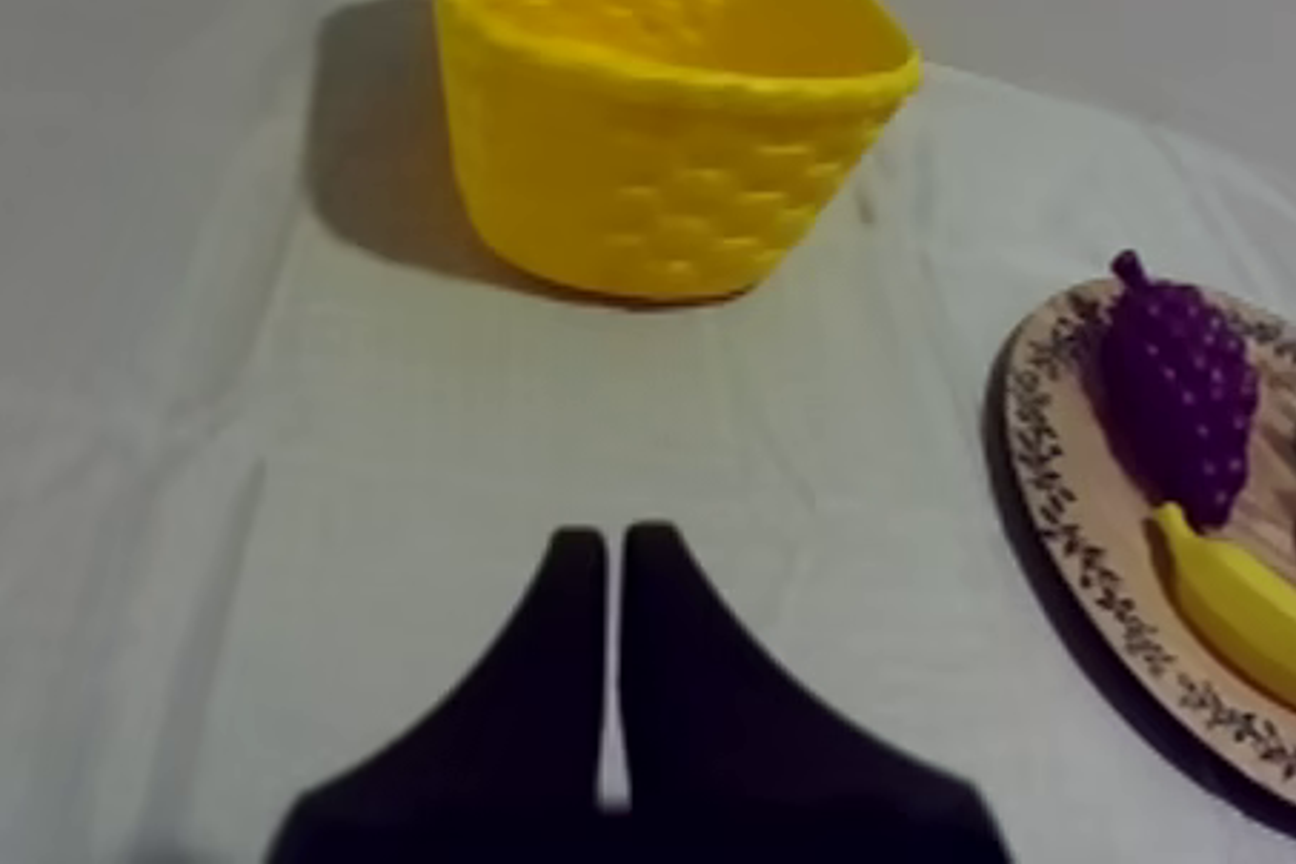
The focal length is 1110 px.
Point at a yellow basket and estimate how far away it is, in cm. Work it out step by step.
Location: (696, 153)
Opposite edges: (444, 72), (916, 72)
Span in the image = 916 - 444 = 472 px
True span ≈ 17.8 cm
Depth = focal length × true span / span in the image = 1110 × 17.8 / 472 = 41.9 cm
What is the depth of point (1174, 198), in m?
0.645
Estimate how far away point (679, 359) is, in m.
0.428
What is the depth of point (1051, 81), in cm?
70.9
